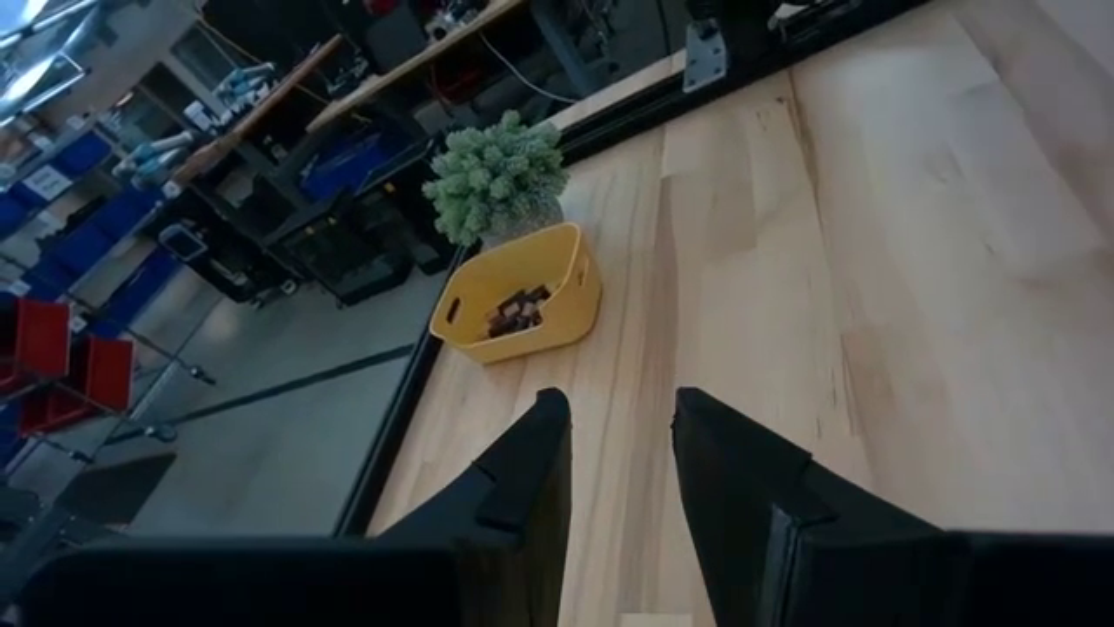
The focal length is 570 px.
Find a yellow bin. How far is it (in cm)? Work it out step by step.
Location: (547, 258)
Edges: (432, 332), (597, 270)
Size in pixels = √((597 − 432)² + (332 − 270)²) = 176 px
Physical size ≈ 16.3 cm
Depth = focal length × physical size / size in pixels = 570 × 16.3 / 176 = 52.8 cm
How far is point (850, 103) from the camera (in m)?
0.490
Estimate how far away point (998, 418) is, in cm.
26.8
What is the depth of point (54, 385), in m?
2.895
